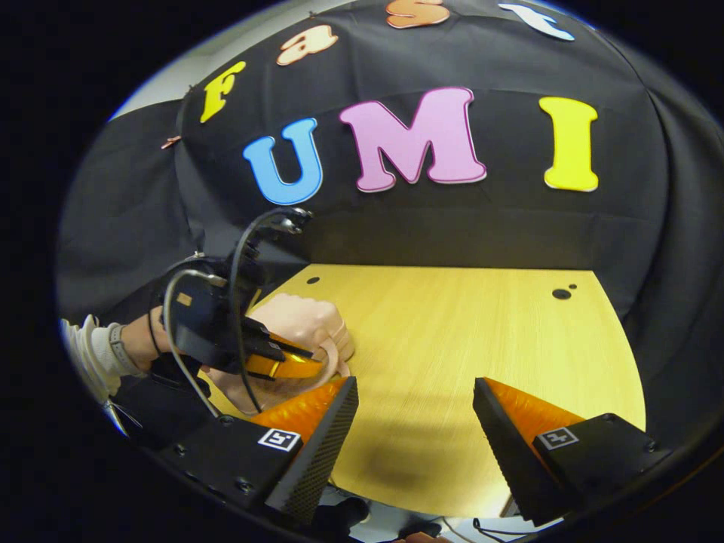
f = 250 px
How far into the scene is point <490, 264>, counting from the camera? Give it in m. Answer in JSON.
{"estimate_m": 0.672}

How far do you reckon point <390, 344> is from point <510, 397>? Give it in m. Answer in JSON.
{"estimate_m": 0.451}

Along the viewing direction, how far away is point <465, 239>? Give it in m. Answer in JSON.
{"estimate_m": 0.657}

